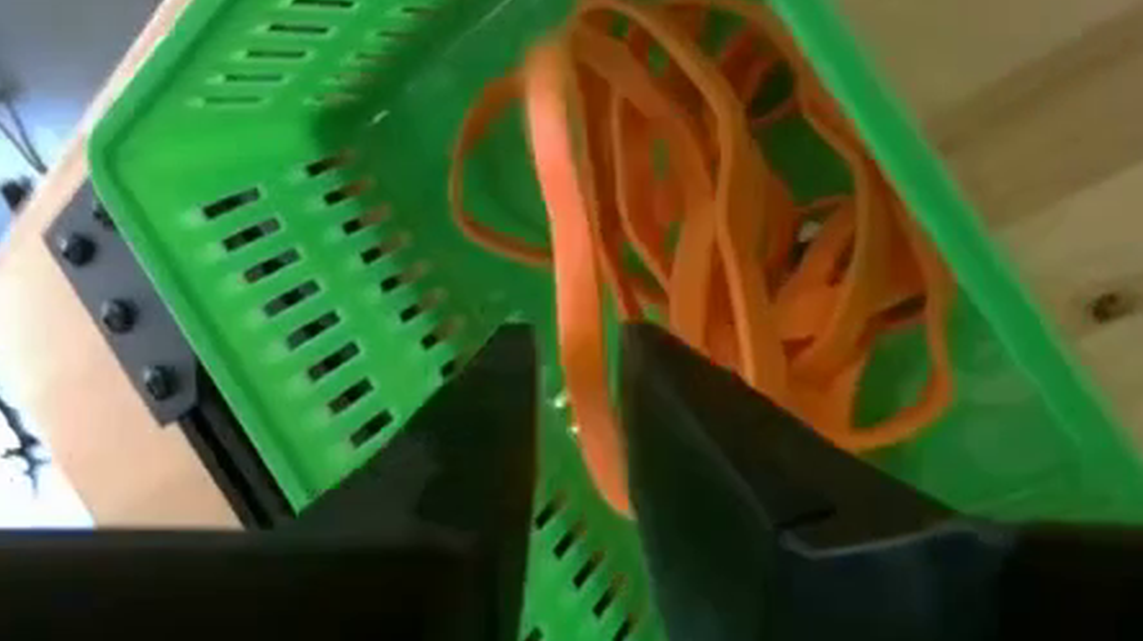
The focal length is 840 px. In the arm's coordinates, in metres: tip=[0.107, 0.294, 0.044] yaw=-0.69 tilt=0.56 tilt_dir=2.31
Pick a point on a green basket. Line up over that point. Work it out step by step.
Green basket: pixel (377, 3)
Spot straight below the gripper: (659, 304)
Offset right in the image ≈ -0.050 m
Offset up in the image ≈ 0.045 m
Image right, in the arm's axes = (cos(yaw), sin(yaw)) = (cos(-0.69), sin(-0.69)) = (0.771, -0.637)
Image up, in the arm's axes = (-sin(yaw), cos(yaw)) = (0.637, 0.771)
Move = offset right * image right + offset up * image up = -0.050 * (0.771, -0.637) + 0.045 * (0.637, 0.771) = (-0.010, 0.067) m
Goal = tip + move = (0.107, 0.294) + (-0.010, 0.067) = (0.097, 0.361) m
Length of the move = sqrt((-0.010)^2 + 0.067^2) = 0.068 m
Lined up before the move (within 0.02 m)? 0.068 >= 0.02, so no
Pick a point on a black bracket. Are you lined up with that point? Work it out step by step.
Black bracket: pixel (96, 258)
Spot straight below the gripper: (659, 304)
Offset right in the image ≈ -0.149 m
Offset up in the image ≈ -0.018 m (as if seen from straight overhead; perspective puts the point's pixel above the landing spot)
Image right, in the arm's axes = (cos(yaw), sin(yaw)) = (cos(-0.69), sin(-0.69)) = (0.771, -0.637)
Image up, in the arm's axes = (-sin(yaw), cos(yaw)) = (0.637, 0.771)
Move = offset right * image right + offset up * image up = -0.149 * (0.771, -0.637) + (-0.018) * (0.637, 0.771) = (-0.126, 0.081) m
Goal = tip + move = (0.107, 0.294) + (-0.126, 0.081) = (-0.019, 0.375) m
Length of the move = sqrt((-0.126)^2 + 0.081^2) = 0.150 m
Lined up (within 0.02 m)? 0.150 >= 0.02, so no
